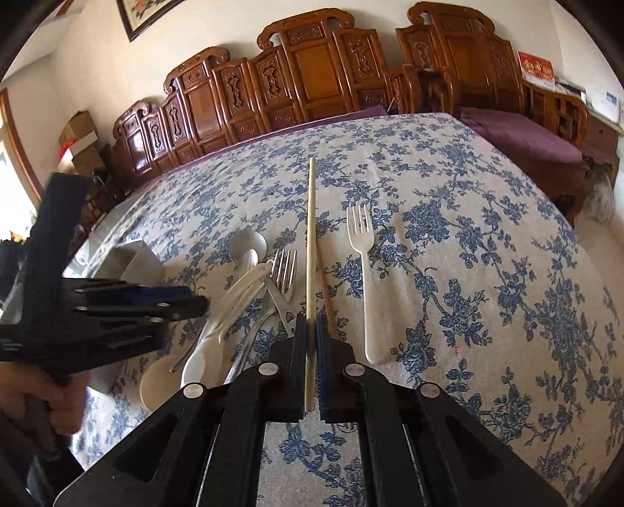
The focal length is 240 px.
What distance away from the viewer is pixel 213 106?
1112mm

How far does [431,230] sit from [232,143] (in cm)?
134.9

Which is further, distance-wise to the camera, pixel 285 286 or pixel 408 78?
pixel 408 78

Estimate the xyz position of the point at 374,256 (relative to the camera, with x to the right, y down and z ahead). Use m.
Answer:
(0.058, -0.006, 0.211)

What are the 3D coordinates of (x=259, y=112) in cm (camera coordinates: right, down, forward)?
(-27.9, -82.4, 110.4)

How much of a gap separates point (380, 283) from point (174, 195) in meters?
0.560

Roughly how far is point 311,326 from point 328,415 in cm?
5.7

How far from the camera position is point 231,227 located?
1.033 ft

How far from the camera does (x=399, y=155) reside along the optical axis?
0.336m

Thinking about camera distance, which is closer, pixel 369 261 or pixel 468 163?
pixel 369 261

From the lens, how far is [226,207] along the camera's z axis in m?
0.362

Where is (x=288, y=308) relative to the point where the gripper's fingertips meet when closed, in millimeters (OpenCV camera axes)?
(-19, 1, 68)

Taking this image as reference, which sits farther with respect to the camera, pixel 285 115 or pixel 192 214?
pixel 285 115

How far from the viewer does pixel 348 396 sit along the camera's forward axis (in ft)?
0.232

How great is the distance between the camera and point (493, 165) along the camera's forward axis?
26.2 cm

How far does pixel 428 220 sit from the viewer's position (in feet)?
0.729

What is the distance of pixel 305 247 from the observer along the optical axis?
244 millimetres

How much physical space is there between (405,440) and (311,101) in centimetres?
131.5

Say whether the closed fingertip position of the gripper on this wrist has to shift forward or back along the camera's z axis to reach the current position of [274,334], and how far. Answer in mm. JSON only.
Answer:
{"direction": "forward", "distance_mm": 54}

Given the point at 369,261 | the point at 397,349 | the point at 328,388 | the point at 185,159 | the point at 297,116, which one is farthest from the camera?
the point at 185,159

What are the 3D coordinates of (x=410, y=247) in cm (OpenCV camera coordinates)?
(9.1, -1.4, 20.6)

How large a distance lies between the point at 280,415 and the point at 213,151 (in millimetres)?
1532

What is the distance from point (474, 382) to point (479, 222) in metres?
0.163

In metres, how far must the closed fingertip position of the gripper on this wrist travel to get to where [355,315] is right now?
0.057

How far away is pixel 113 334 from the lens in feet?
0.294

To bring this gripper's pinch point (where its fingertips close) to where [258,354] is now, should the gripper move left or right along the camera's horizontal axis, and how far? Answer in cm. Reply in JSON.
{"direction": "left", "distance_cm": 4.2}

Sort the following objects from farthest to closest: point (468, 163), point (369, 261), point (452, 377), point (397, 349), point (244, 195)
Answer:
point (244, 195)
point (468, 163)
point (369, 261)
point (397, 349)
point (452, 377)
